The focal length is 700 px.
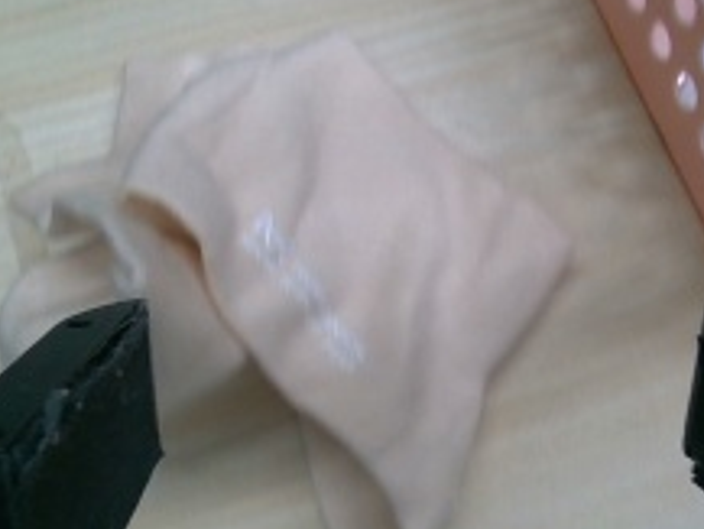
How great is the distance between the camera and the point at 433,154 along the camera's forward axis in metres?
0.191

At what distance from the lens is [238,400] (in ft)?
0.586

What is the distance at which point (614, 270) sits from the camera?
19.2cm

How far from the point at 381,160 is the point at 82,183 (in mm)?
82

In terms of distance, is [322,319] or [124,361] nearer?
[124,361]

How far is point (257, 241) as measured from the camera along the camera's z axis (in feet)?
0.543

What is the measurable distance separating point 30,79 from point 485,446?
166mm

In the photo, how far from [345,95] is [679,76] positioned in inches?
3.36

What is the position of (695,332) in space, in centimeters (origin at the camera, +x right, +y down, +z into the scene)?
(9.2, 1.8, 18.7)

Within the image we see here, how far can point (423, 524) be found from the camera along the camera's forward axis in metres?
0.174

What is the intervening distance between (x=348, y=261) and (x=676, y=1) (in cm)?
10.1

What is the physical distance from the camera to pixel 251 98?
0.589 feet

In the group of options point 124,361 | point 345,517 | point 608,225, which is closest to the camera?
point 124,361

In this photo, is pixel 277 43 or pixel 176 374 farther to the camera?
pixel 277 43

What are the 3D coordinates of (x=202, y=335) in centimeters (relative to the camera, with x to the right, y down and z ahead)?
(-3.3, 1.6, 15.3)

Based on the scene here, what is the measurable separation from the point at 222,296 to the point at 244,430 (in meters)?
0.044

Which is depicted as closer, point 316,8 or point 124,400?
point 124,400

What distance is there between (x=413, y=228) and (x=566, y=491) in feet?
0.256

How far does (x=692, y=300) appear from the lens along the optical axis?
0.621ft

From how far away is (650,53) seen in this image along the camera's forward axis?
0.625ft

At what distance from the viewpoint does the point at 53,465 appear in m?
0.070

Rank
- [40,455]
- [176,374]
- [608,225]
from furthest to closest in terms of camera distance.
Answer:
[608,225] → [176,374] → [40,455]

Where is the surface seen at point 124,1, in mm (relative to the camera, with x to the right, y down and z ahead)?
(-68, -79, 216)
